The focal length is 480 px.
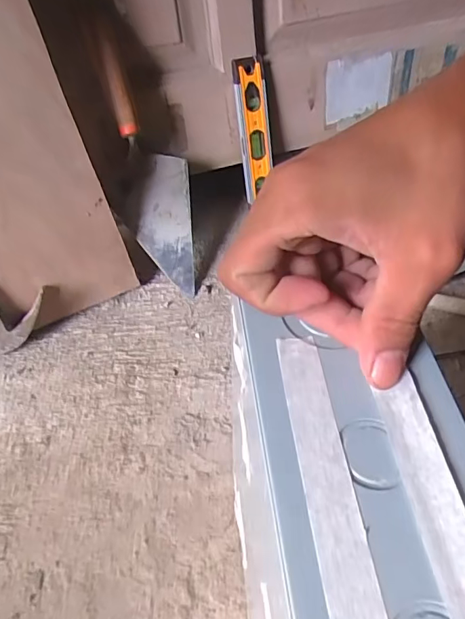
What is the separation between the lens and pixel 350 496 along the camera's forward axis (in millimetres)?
169

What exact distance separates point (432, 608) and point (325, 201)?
13.4cm

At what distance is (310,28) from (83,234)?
1.332ft

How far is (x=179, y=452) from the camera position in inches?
19.56

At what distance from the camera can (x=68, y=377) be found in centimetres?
55.5

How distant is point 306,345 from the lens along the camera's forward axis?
0.696 ft

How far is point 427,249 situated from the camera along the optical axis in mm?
167

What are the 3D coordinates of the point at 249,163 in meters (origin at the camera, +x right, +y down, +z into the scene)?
(0.024, -0.208, 0.685)

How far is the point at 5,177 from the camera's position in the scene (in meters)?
0.506

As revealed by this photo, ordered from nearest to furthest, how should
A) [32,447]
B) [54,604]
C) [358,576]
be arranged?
[358,576] < [54,604] < [32,447]

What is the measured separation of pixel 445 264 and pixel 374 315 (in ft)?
0.106

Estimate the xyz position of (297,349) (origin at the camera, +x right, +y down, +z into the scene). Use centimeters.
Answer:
(2.8, 1.8, 21.1)

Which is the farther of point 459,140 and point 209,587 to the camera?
point 209,587

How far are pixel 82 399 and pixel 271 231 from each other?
42.2 cm

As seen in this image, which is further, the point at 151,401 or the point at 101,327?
the point at 101,327

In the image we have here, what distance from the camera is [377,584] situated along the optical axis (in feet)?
0.493

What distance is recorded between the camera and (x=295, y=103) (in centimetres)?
68.1

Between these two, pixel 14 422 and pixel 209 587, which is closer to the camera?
pixel 209 587

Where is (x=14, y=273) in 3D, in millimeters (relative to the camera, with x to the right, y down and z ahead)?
(-250, -41, 553)

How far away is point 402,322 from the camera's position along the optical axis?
184mm

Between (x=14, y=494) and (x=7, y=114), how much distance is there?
37.7 centimetres

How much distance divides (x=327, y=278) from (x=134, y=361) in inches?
15.48

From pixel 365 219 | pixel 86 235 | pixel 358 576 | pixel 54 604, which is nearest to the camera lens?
pixel 358 576
